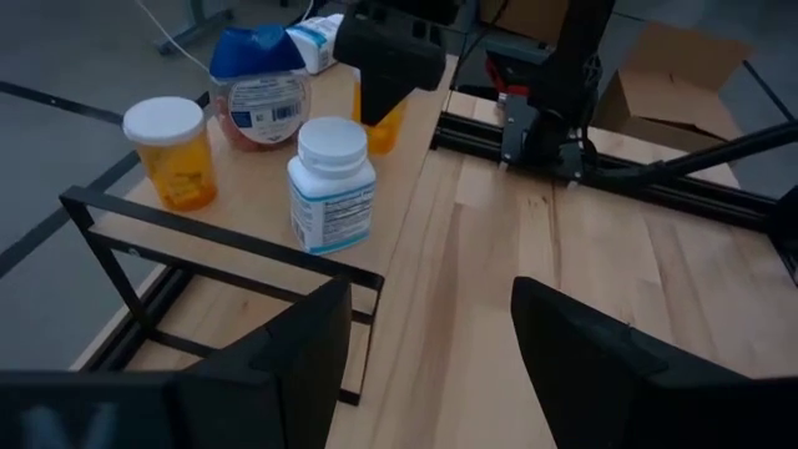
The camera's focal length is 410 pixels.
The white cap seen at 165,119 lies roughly 9in from the fingertips.
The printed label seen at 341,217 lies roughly 6in from the fingertips.
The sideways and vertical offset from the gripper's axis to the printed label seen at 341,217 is 2in to the left and 1in down.
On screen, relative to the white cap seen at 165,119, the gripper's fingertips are lower.
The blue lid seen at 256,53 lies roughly 10in from the fingertips.
